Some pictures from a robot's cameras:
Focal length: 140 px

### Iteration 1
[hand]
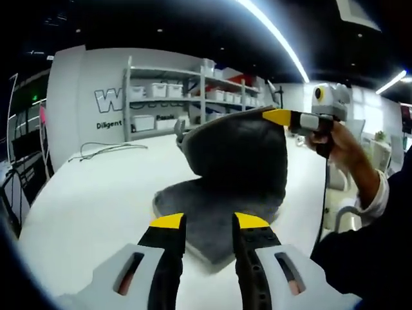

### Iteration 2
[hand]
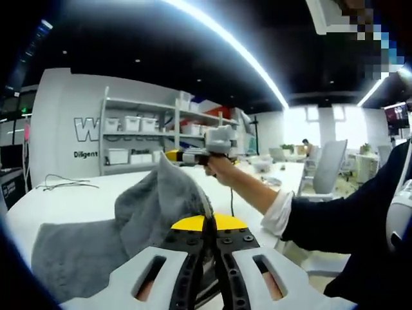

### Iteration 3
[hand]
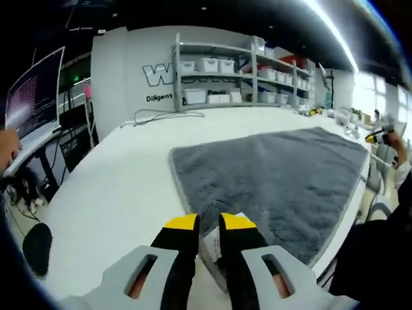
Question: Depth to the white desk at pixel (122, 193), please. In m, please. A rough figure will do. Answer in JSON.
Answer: {"result_m": 0.2}

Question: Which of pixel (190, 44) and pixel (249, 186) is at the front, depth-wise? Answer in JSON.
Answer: {"result": "pixel (249, 186)"}

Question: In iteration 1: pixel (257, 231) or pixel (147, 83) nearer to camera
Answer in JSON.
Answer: {"result": "pixel (257, 231)"}

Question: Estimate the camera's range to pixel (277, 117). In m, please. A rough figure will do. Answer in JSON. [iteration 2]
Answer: {"result_m": 5.0}

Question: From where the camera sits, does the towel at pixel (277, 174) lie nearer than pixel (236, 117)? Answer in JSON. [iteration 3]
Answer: {"result": true}

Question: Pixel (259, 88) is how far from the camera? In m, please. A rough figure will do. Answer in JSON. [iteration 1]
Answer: {"result_m": 4.5}

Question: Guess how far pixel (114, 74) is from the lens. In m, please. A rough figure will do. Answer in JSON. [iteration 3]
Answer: {"result_m": 1.7}

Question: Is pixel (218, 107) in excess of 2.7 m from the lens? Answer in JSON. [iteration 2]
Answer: {"result": true}

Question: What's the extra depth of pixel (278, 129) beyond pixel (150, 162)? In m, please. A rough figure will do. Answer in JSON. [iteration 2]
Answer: {"result_m": 2.4}

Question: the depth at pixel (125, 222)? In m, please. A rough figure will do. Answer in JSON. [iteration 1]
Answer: {"result_m": 0.2}

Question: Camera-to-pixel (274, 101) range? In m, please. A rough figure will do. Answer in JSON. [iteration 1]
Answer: {"result_m": 1.8}

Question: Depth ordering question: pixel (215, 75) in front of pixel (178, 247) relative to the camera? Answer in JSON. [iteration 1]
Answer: {"result": false}

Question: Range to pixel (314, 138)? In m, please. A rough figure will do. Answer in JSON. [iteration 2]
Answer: {"result_m": 4.0}

